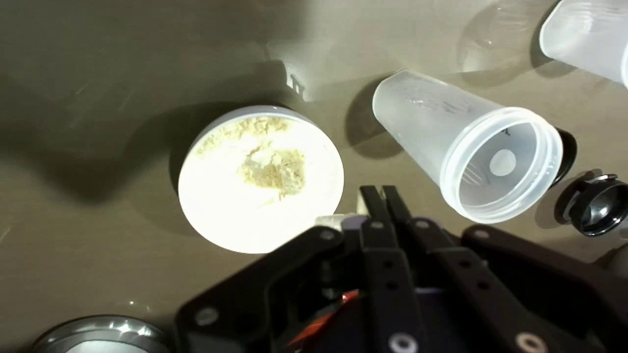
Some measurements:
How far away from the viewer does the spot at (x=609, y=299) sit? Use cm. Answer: 9.1 centimetres, roughly.
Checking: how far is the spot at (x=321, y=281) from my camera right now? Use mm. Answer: It's about 123 millimetres away.
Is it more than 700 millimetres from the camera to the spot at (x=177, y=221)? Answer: no
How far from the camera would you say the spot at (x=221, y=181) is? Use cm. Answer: That's 34.8 centimetres.
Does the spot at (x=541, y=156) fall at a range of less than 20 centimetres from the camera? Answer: no
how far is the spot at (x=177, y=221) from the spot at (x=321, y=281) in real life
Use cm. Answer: approx 35.3 centimetres
